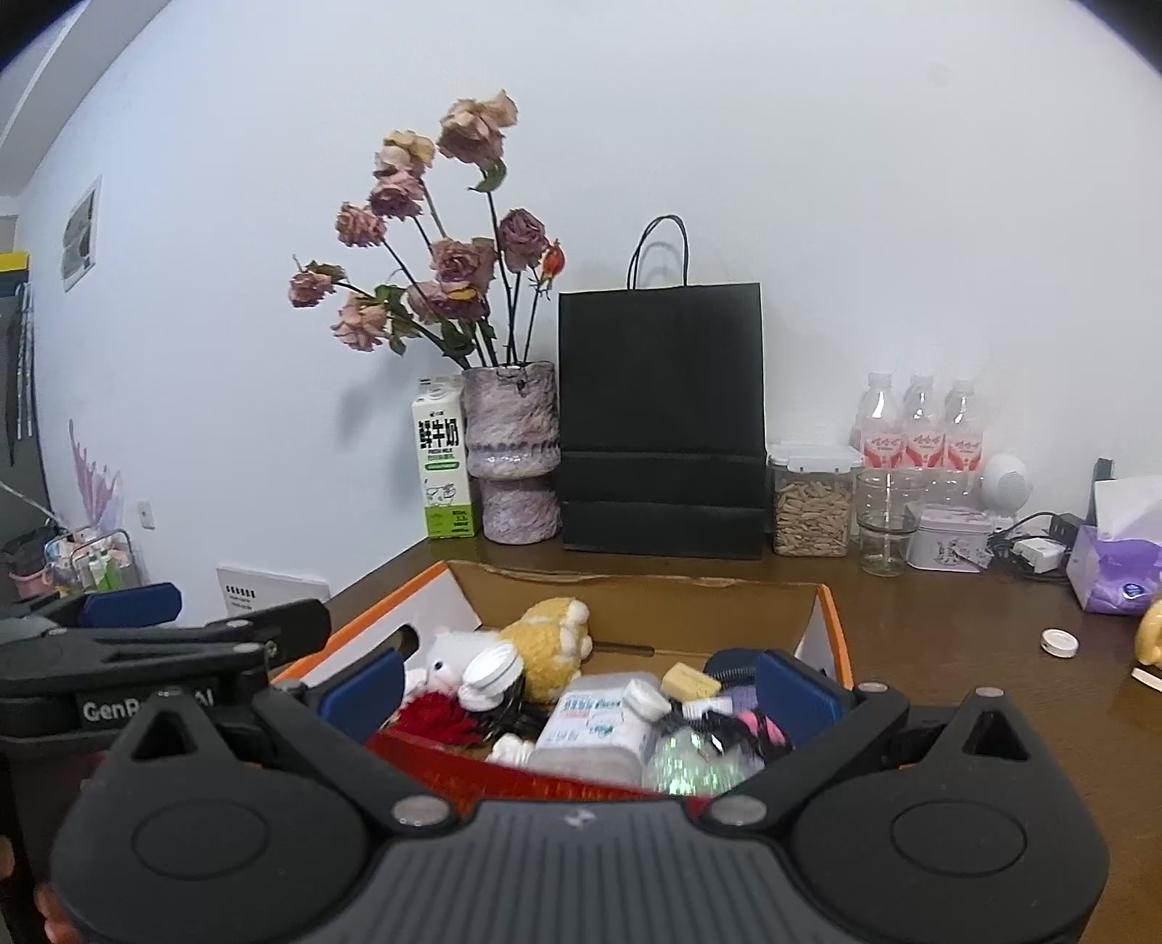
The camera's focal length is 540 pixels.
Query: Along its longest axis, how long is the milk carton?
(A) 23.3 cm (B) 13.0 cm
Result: A
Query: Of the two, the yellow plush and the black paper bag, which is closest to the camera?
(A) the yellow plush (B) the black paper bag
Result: A
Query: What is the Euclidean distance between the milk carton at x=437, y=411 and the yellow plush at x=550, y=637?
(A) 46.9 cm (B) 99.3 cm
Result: A
